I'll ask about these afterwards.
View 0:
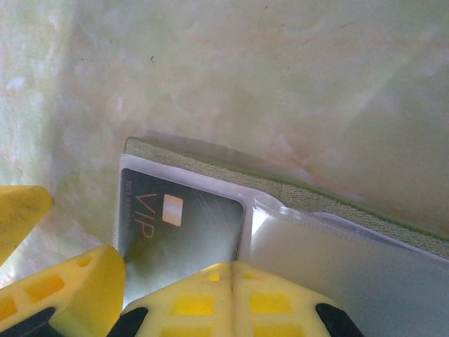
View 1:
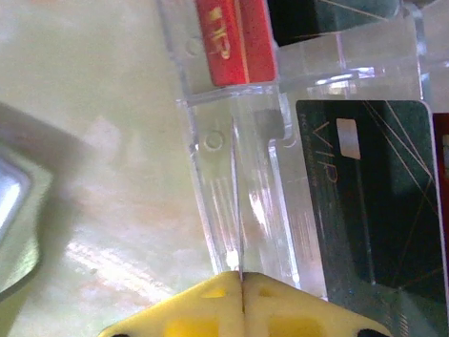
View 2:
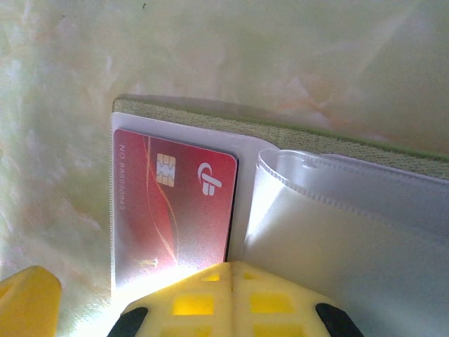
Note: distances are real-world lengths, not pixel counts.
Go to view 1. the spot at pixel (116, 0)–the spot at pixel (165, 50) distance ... 2.5 centimetres
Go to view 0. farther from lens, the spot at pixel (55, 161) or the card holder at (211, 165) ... The spot at pixel (55, 161)
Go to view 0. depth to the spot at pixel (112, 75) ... 12.7 centimetres
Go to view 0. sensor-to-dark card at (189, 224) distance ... 9.7 centimetres
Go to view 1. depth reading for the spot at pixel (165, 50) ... 13.8 centimetres
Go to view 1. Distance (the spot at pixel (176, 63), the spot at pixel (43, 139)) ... 5.9 centimetres
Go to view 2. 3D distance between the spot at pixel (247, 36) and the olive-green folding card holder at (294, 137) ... 3.4 centimetres
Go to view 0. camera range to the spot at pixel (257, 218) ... 8.6 centimetres
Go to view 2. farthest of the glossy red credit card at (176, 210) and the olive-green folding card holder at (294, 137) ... The glossy red credit card
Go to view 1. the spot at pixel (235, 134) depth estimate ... 14.6 centimetres
